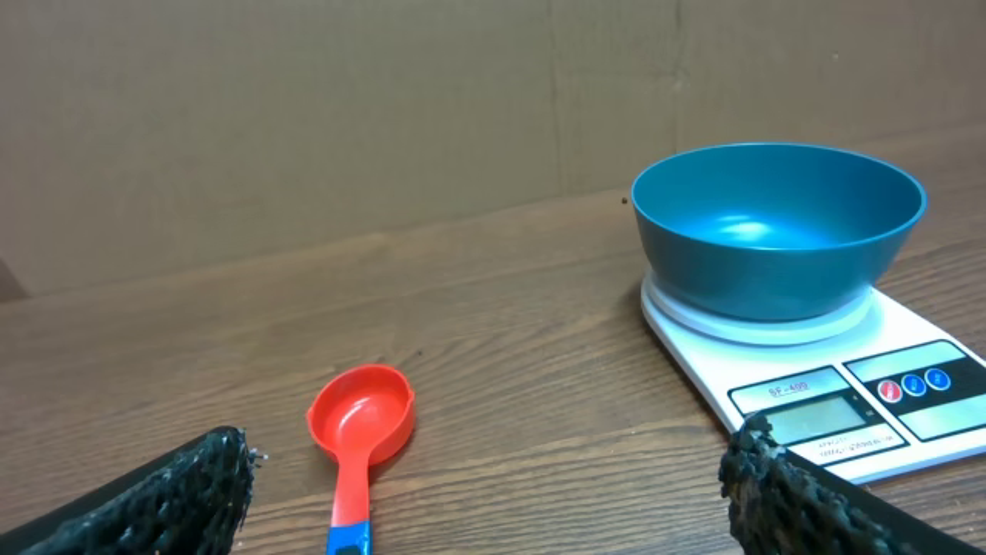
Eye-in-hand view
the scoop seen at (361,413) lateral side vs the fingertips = left
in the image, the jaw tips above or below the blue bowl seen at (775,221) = below
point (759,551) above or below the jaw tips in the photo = below
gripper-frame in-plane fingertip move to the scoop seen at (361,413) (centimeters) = left 8.7, then down 15.0
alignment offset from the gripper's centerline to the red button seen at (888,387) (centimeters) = right 21.9, then down 10.3
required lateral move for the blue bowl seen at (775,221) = right
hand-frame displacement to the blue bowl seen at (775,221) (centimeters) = right 21.7, then down 5.8, then forward 29.5
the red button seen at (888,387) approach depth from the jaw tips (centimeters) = 15.0
